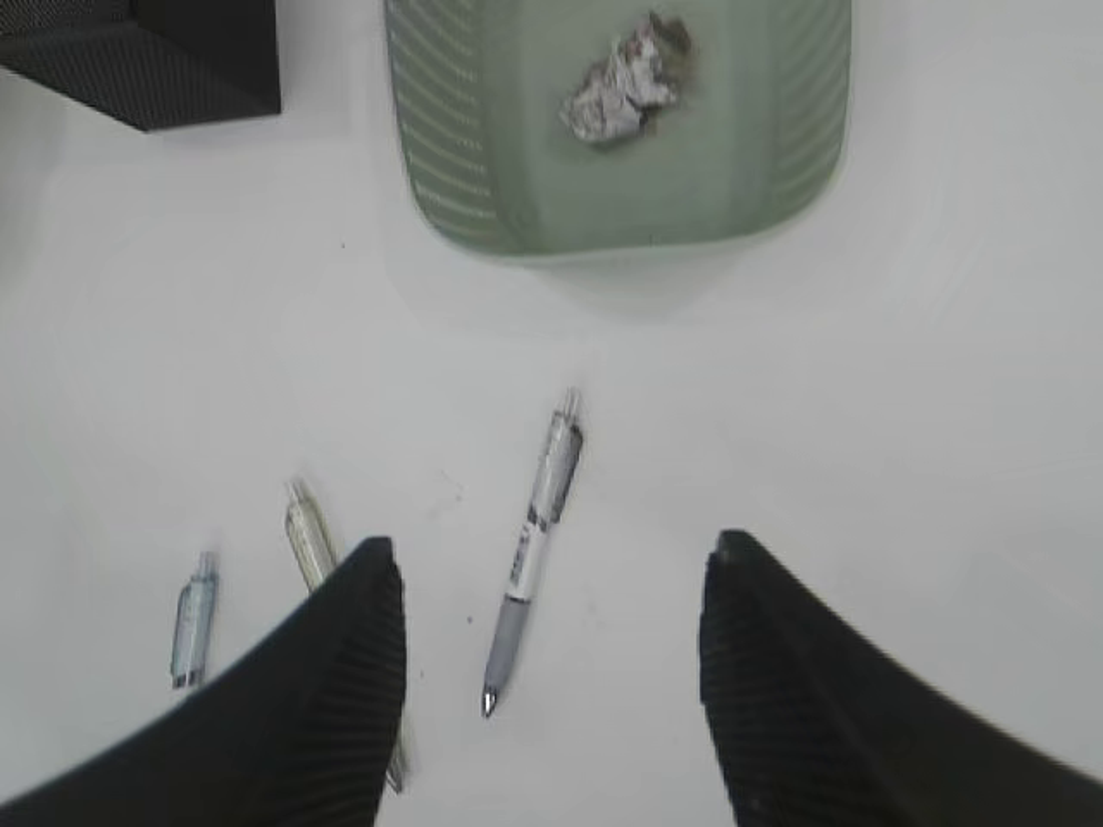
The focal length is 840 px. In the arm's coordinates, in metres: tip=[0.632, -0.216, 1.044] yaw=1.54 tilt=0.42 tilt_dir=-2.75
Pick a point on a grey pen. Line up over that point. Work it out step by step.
Grey pen: at (560, 455)
Going straight down, the gripper lands at: (639, 410)
Gap right in the picture ≈ -0.033 m
Gap up in the picture ≈ -0.019 m
Picture right, in the arm's axes = (cos(yaw), sin(yaw)) = (cos(1.54), sin(1.54)) = (0.031, 1.000)
Picture up, in the arm's axes = (-sin(yaw), cos(yaw)) = (-1.000, 0.031)
Move = gap right · picture right + gap up · picture up = -0.033 · (0.031, 1.000) + (-0.019) · (-1.000, 0.031) = (0.018, -0.034) m
Target = tip + move = (0.632, -0.216) + (0.018, -0.034) = (0.650, -0.250) m
Length of the move = √(0.018² + (-0.034)²) = 0.038 m
Lined up to begin with (within 0.02 m)? 0.038 ≥ 0.02, so no
